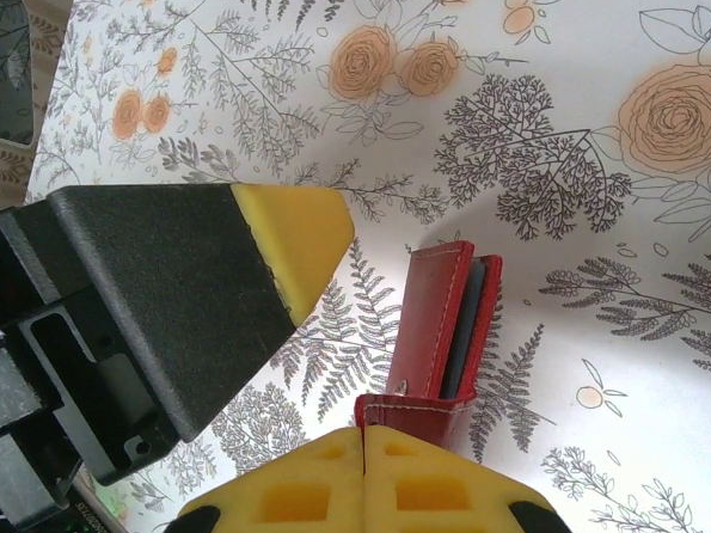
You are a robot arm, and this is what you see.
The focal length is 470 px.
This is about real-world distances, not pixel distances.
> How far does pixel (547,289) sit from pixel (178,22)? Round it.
It's about 32 cm.
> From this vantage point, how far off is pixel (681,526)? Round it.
About 15 cm from the camera.
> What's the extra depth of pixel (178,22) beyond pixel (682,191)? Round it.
18 cm, approximately.
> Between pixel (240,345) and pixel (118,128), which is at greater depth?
I think pixel (118,128).
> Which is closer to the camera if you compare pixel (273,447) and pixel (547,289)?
That would be pixel (547,289).
